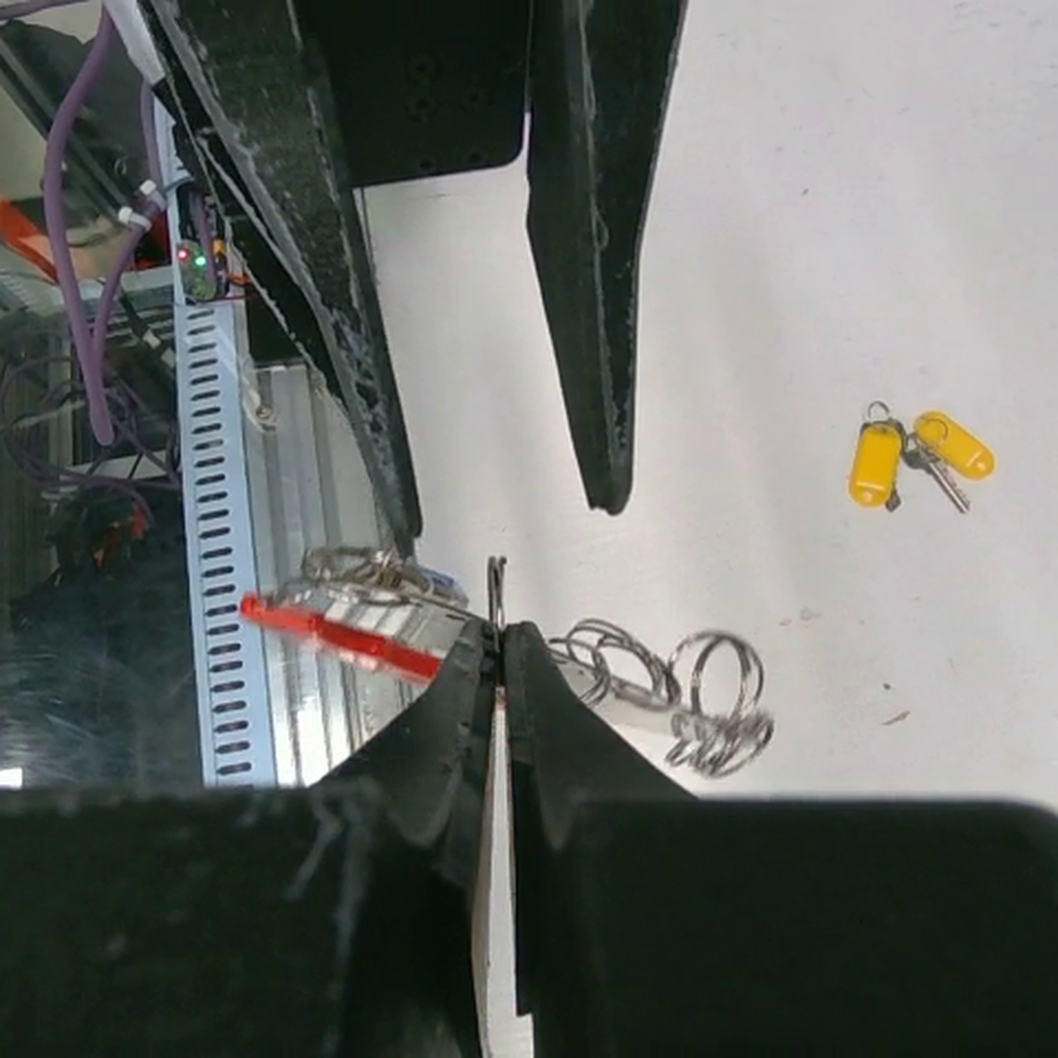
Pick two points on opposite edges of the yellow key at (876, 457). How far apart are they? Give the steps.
True span ≈ 5.0 cm
Edge pixels: (869, 506), (882, 421)
Span in the image = sqrt((882 - 869)^2 + (506 - 421)^2) = 86 px
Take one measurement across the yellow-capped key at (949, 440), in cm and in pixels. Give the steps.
True span ≈ 4.7 cm
Edge pixels: (922, 417), (988, 472)
Span in the image = sqrt((988 - 922)^2 + (472 - 417)^2) = 86 px
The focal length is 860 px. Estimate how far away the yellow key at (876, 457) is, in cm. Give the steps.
Depth = focal length * true span / span in the image = 860 * 5.0 / 86 = 50.0 cm
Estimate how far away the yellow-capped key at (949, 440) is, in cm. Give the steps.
Depth = focal length * true span / span in the image = 860 * 4.7 / 86 = 47.0 cm
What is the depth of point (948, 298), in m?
0.506
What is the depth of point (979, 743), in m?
0.434
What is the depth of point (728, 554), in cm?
46.8
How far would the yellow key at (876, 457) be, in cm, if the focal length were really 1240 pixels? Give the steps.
Depth = focal length * true span / span in the image = 1240 * 5.0 / 86 = 72.1 cm
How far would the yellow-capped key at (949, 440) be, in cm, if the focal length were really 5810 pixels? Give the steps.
Depth = focal length * true span / span in the image = 5810 * 4.7 / 86 = 317.5 cm
